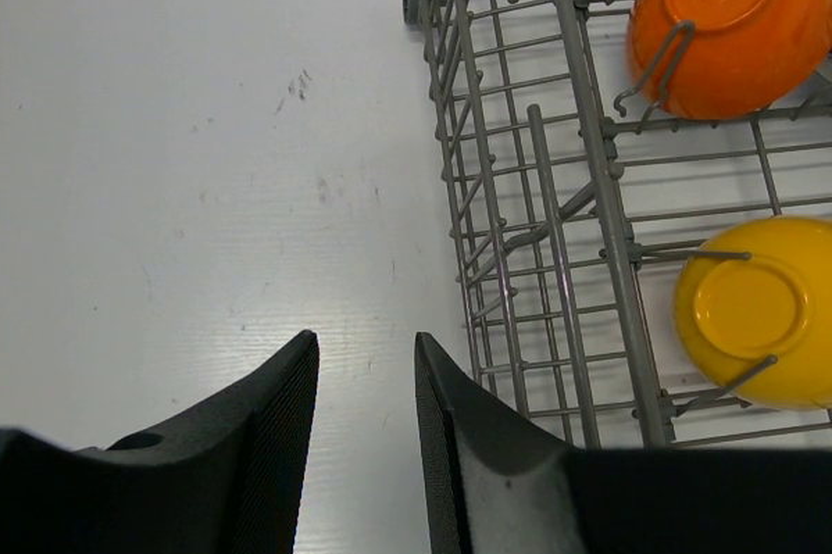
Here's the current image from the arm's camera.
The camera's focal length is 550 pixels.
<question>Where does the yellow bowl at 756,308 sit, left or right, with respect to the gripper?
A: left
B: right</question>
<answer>B: right</answer>
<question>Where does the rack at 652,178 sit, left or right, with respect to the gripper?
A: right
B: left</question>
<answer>A: right</answer>
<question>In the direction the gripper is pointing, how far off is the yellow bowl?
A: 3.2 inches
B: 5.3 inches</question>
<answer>A: 3.2 inches</answer>
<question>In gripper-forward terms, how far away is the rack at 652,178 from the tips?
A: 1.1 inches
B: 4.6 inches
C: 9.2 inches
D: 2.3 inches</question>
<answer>C: 9.2 inches</answer>
